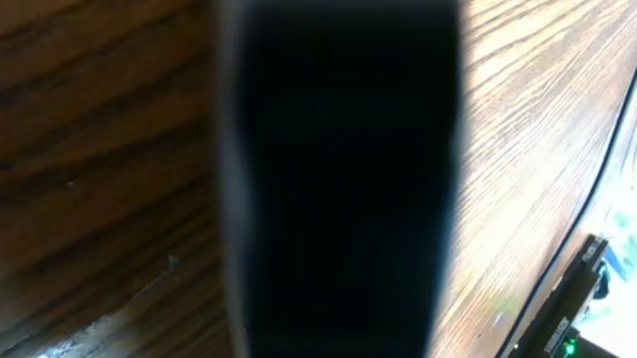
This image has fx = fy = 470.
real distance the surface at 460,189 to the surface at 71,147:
0.145 meters.
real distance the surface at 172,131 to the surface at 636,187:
0.670 meters.
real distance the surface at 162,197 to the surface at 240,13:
0.034 meters.
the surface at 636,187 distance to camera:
0.591 meters.
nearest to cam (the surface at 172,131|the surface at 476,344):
The surface at 172,131.
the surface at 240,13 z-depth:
0.077 meters.
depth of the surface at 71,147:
0.068 meters.
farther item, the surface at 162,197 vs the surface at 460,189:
The surface at 460,189.
